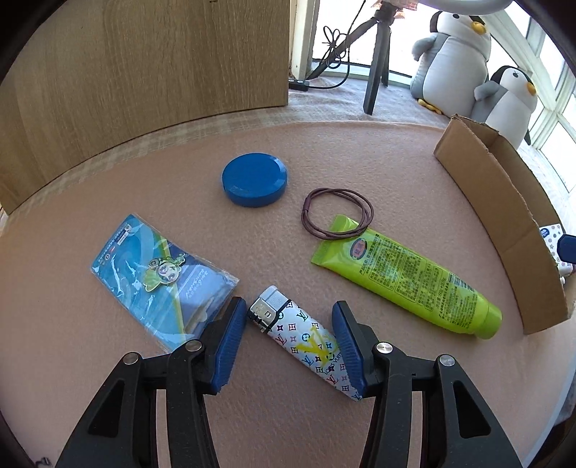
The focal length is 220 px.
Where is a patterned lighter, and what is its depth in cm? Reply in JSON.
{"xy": [279, 317], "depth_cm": 11.2}
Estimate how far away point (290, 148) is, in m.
0.194
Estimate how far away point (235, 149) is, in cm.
18.9
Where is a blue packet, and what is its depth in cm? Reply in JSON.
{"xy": [172, 291], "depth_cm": 11.8}
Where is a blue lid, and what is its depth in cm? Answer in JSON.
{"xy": [255, 179], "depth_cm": 15.6}
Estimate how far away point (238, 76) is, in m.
0.194
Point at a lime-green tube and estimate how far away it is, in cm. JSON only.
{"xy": [370, 259], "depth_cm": 13.6}
